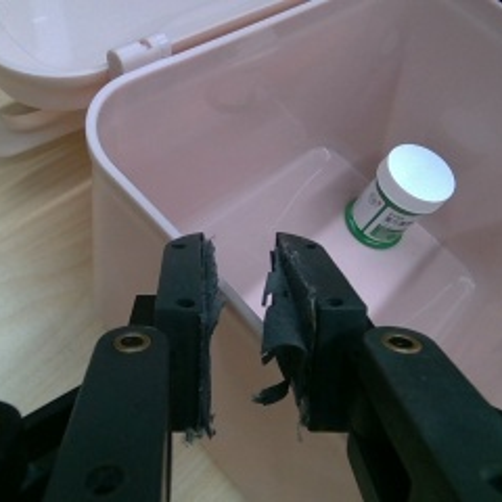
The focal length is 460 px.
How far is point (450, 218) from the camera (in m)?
0.285
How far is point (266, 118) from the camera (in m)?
0.231
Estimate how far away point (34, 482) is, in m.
0.061
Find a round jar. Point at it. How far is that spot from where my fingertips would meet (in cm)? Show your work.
Where the fingertips would meet: pixel (241, 281), depth ≈ 11.4 cm
Round jar: pixel (411, 189), depth ≈ 24.3 cm
Ahead = object depth - fingertip depth = 24.3 - 11.4 = 12.9 cm
Right of the fingertips ≈ 10.2 cm
Down from the fingertips ≈ -4.1 cm
Distance = √(ahead² + right² + down²) = √(12.9² + 10.2² + (-4.1)²) = 16.9 cm
